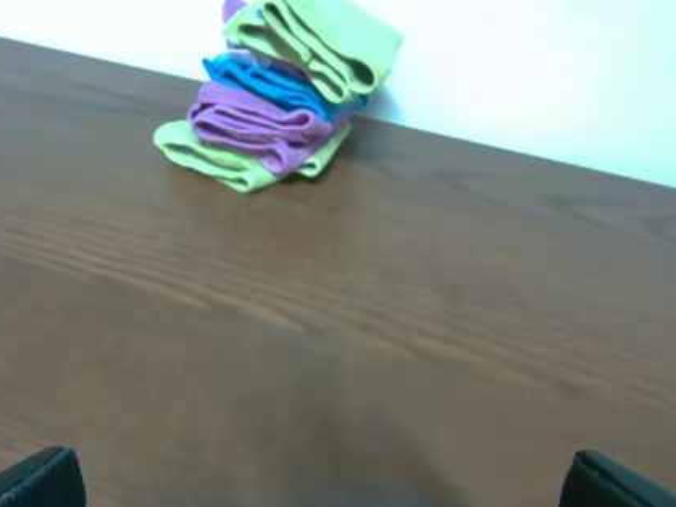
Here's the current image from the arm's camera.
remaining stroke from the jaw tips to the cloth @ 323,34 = 38.0 centimetres
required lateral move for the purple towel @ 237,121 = Left
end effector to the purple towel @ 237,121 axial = 37.7 centimetres
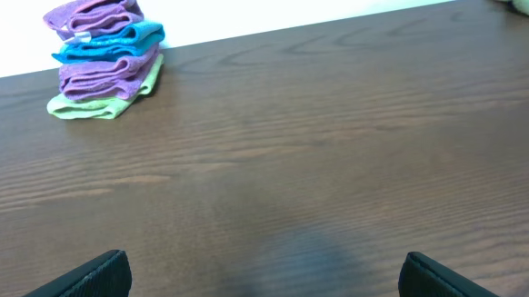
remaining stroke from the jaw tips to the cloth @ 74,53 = 35.3 centimetres
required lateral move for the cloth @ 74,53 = Left
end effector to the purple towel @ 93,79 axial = 33.7 centimetres
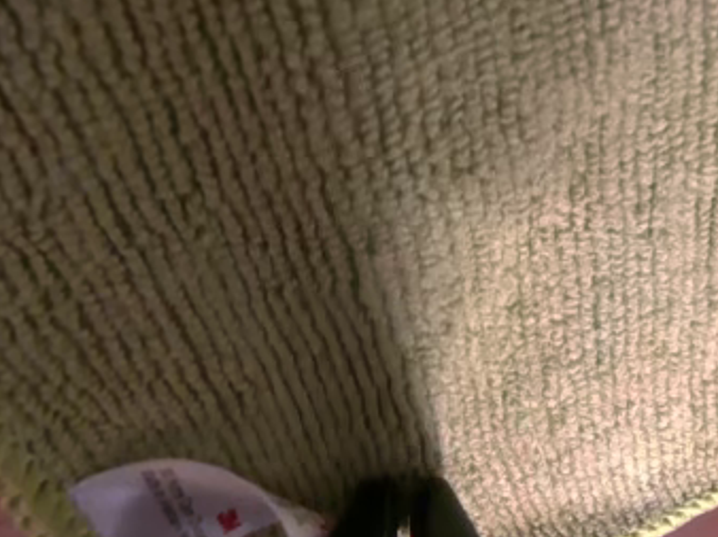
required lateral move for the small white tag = Left
